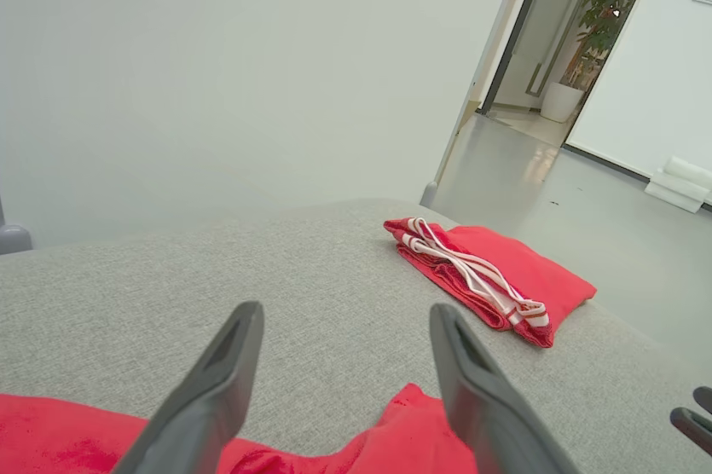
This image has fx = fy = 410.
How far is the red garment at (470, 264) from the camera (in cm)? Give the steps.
Real size ≈ 19.1 cm
Edge pixels: (394, 220), (564, 318)
Apparent size = √((564 − 394)² + (318 − 220)²) = 196 px
Distance = focal length × real size ÷ apparent size = 410 × 19.1 ÷ 196 = 40.0 cm
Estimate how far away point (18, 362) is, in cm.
21.8
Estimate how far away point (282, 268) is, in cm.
35.9
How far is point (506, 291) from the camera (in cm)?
37.4
